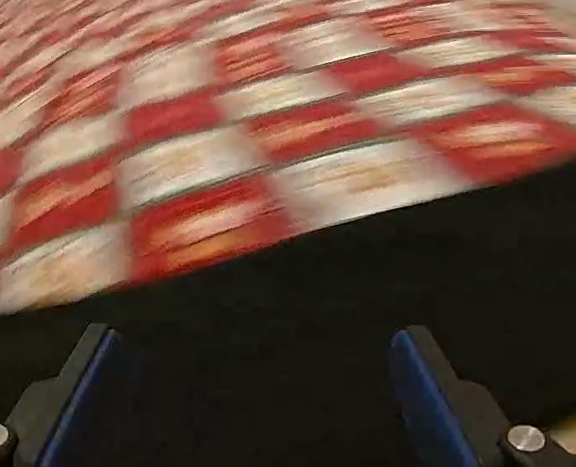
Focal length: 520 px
Would you say the spot at (18, 250) lies more than 10 centimetres from where the camera is? yes
What's the depth of the spot at (168, 49) in this frame, in centimeters? Number only. 60.3
Tell me how far into the scene the spot at (297, 161) sits, measured from the camera. Measure in centimeters. Number only. 34.5
Need depth of the spot at (536, 174) from the camera. Measure in centimeters. Number only. 27.0
The spot at (18, 250) and the spot at (410, 392): distance, in centimeters? Number only. 30.9
In this image, is the spot at (330, 360) over 46 centimetres away from the camera? no
From the spot at (276, 432), how far is the spot at (330, 360), in centimeters? Number only. 3.8
Can you tell how far the spot at (410, 392) is from the camera, in centimeters? Number only. 10.0
